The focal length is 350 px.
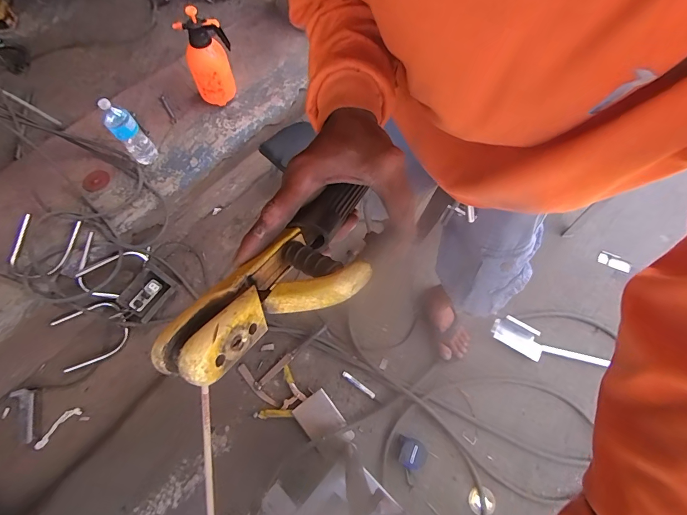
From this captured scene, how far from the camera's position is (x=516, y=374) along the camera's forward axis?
108.3 centimetres

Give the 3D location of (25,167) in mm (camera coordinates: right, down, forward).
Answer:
(-1074, -306, 1200)

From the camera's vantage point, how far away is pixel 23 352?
107.7 centimetres

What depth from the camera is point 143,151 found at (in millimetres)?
1215

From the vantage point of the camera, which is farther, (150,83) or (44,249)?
(150,83)

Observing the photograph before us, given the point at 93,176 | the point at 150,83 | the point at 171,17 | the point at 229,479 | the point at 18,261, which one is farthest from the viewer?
the point at 171,17

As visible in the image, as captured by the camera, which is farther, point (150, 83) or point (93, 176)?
point (150, 83)

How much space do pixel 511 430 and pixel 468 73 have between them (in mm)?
1069

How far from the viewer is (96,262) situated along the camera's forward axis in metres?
1.124

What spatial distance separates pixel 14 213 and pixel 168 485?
97.3 cm

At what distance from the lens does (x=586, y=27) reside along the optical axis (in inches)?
6.41

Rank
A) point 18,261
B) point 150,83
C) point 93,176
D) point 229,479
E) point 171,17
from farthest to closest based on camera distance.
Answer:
point 171,17
point 150,83
point 93,176
point 18,261
point 229,479

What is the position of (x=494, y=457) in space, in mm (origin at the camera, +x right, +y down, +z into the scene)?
(417, 554, 981)

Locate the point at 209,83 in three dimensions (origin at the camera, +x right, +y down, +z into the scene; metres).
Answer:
(-0.470, -0.608, 1.240)

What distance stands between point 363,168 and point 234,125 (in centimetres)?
120.0

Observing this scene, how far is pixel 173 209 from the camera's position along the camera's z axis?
49.11 inches

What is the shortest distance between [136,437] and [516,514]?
1.056 metres

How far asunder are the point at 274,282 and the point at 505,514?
1050 mm

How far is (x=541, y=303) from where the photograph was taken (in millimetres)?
1155

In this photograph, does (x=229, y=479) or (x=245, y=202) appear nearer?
(x=229, y=479)

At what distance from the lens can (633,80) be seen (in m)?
0.174

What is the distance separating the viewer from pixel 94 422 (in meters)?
1.058

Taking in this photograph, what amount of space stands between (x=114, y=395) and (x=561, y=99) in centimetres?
131.6
